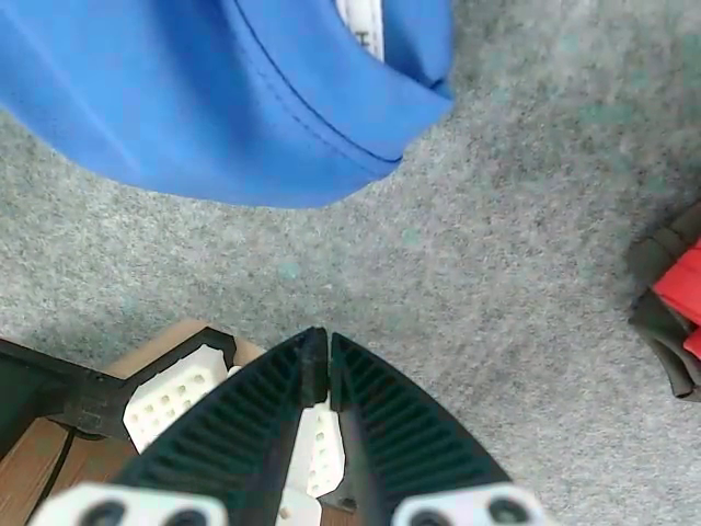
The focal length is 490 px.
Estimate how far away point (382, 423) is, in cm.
9.9
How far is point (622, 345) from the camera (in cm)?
21.8
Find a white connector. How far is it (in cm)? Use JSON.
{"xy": [174, 395], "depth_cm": 22.3}
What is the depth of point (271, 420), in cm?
9.9
